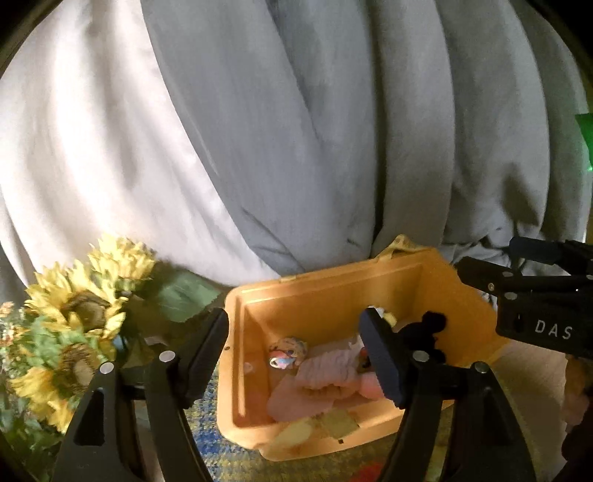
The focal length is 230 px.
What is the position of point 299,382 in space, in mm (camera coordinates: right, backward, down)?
(6, -261, 169)

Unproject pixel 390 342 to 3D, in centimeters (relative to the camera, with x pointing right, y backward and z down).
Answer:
(3.9, -8.0, 3.7)

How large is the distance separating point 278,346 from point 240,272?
0.127 metres

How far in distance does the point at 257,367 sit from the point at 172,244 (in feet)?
0.629

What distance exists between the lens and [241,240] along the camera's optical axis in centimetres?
36.4

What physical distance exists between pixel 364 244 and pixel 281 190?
0.148 meters

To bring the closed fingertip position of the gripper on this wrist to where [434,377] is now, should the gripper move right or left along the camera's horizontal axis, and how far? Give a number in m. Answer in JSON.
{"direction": "right", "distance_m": 0.048}

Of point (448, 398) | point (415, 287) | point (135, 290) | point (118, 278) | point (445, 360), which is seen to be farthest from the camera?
point (415, 287)

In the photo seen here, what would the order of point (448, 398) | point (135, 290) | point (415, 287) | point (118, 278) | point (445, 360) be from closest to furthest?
point (448, 398), point (118, 278), point (135, 290), point (445, 360), point (415, 287)

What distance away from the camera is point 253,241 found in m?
0.368

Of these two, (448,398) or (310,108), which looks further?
(310,108)

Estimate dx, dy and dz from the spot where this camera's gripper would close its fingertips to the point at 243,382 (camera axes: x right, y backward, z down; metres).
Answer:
(-0.047, -0.052, 0.086)

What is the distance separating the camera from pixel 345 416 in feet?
0.396

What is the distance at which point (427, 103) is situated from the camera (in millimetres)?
182

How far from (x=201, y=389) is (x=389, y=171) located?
0.281 m

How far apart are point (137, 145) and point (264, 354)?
338mm

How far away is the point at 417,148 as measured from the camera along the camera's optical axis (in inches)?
8.60

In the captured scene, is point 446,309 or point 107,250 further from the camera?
point 446,309

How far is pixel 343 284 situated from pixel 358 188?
123 mm

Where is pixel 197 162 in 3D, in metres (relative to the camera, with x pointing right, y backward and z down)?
(-0.138, -0.285, -0.127)

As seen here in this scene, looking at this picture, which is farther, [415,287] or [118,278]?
[415,287]

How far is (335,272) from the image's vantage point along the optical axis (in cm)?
28.9

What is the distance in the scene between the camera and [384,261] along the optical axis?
29.0 centimetres

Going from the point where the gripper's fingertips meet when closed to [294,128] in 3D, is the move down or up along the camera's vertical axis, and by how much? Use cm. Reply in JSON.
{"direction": "up", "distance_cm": 15.3}

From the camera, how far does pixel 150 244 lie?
25.0cm

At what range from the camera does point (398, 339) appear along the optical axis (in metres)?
0.082

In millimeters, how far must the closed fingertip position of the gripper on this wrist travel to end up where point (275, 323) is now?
186
